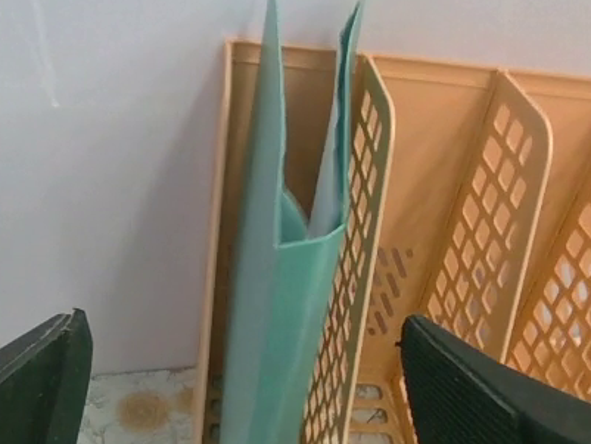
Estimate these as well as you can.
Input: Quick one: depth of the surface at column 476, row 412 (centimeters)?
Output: approximately 10.0 centimeters
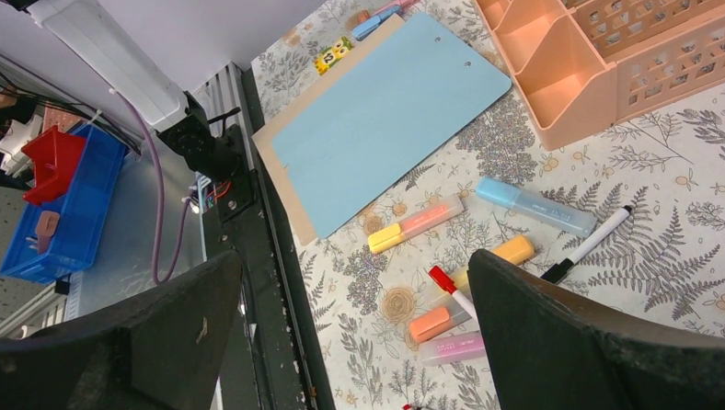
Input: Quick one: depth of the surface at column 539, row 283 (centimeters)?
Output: approximately 10.5 centimeters
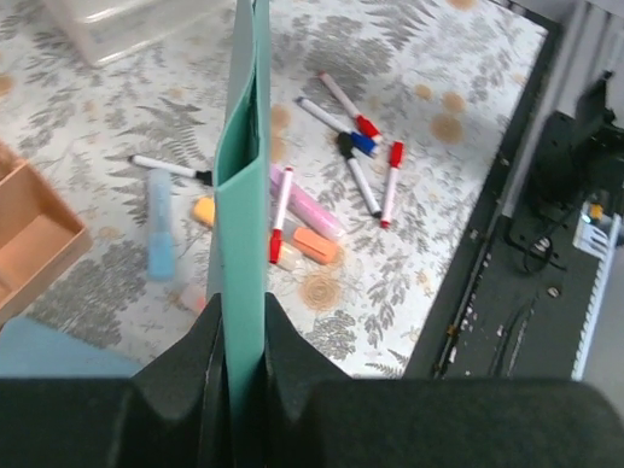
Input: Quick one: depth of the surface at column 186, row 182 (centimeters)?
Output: approximately 53.9 centimeters
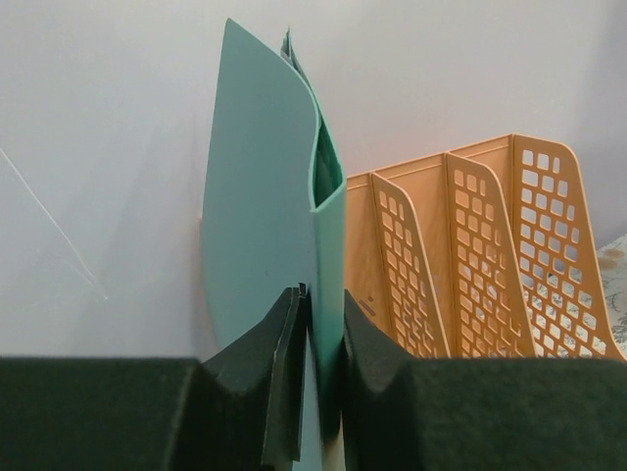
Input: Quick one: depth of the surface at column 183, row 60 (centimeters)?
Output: approximately 32.8 centimeters
